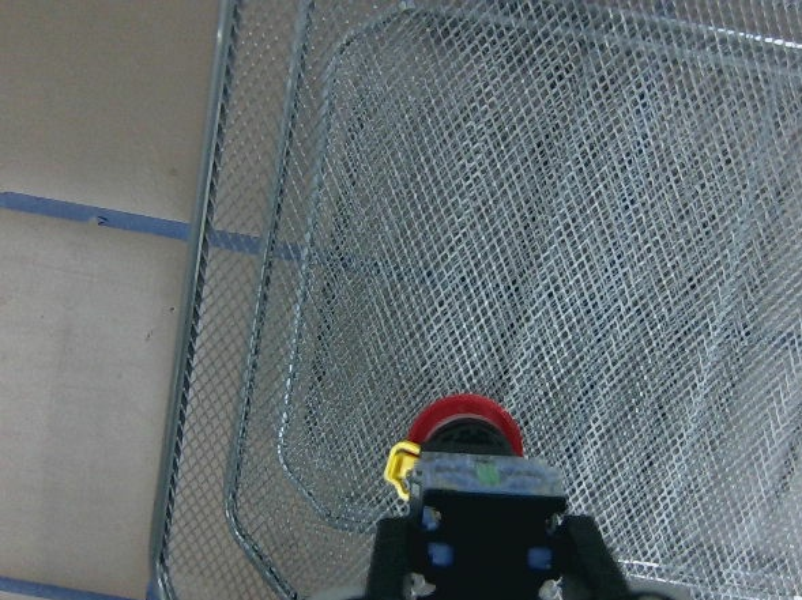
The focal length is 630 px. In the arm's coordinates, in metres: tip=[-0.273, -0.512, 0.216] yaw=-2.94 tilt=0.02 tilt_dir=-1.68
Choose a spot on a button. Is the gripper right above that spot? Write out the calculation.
Button: pixel (466, 425)
Where the gripper would land: (485, 554)
Gap right in the picture ≈ -0.003 m
Gap up in the picture ≈ 0.024 m
Picture right, in the arm's axes = (cos(yaw), sin(yaw)) = (cos(-2.94), sin(-2.94)) = (-0.980, -0.200)
Picture up, in the arm's axes = (-sin(yaw), cos(yaw)) = (0.200, -0.980)
Move = gap right × picture right + gap up × picture up = -0.003 × (-0.980, -0.200) + 0.024 × (0.200, -0.980) = (0.008, -0.023) m
New position = tip + move = (-0.273, -0.512) + (0.008, -0.023) = (-0.265, -0.535) m
Distance to move = √(0.008² + (-0.023)²) = 0.024 m
Lined up (within 0.02 m)? 0.024 ≥ 0.02, so no
